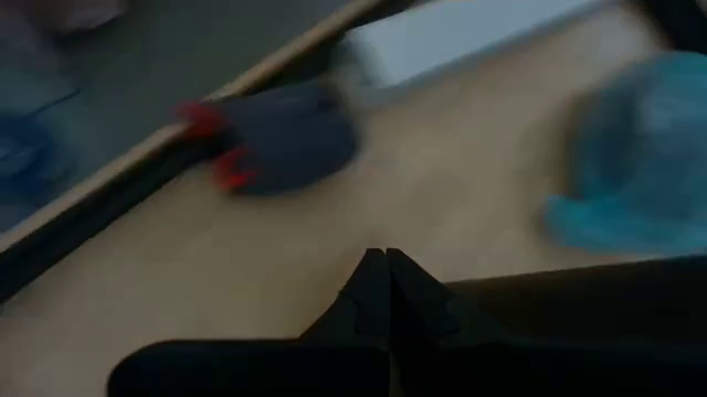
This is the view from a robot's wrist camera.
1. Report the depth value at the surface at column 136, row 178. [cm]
24.1cm
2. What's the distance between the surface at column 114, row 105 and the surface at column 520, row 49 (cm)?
95.8cm
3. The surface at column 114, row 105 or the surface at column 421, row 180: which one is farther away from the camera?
The surface at column 114, row 105
